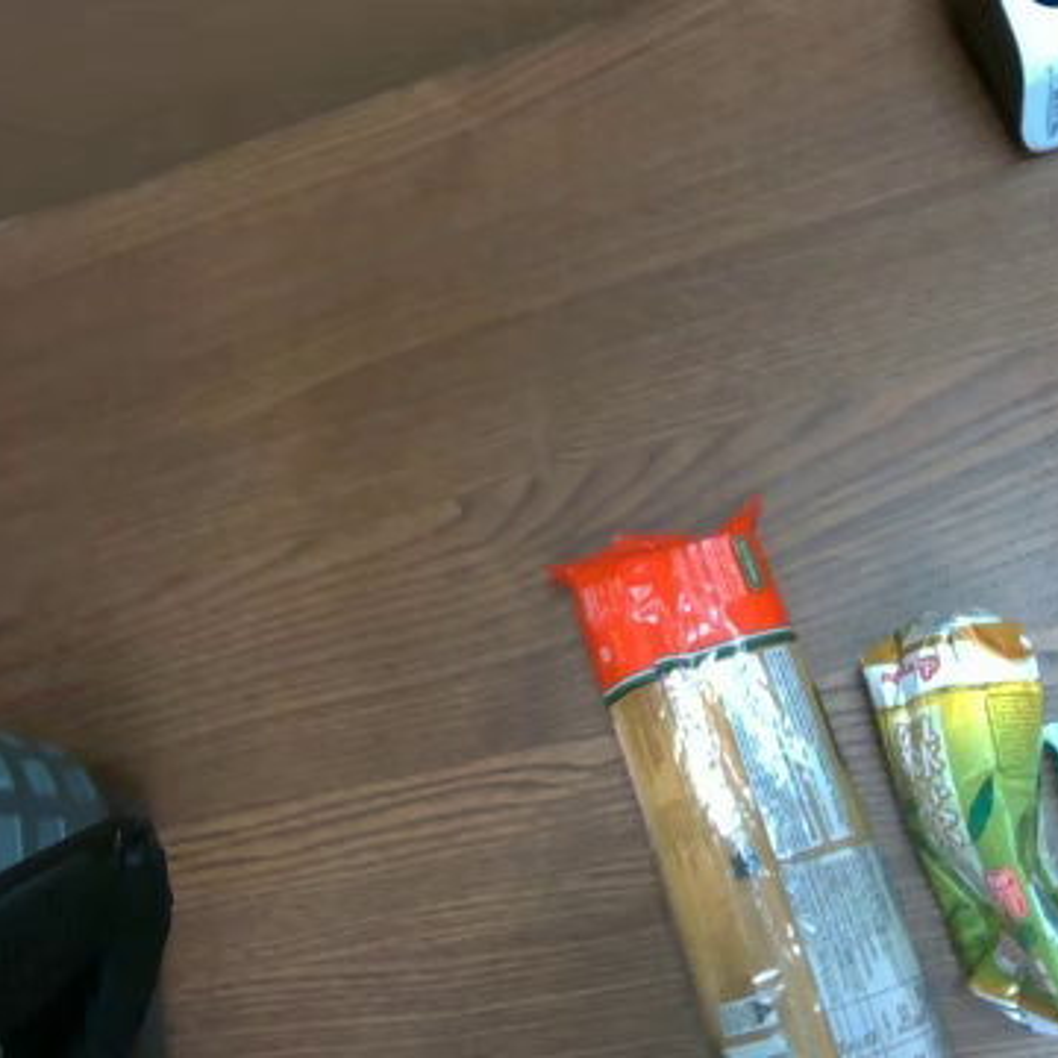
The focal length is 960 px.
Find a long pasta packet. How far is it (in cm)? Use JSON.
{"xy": [789, 924], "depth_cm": 33.6}
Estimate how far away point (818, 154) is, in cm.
46.7
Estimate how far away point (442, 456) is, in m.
0.467
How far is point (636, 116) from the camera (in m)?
0.499
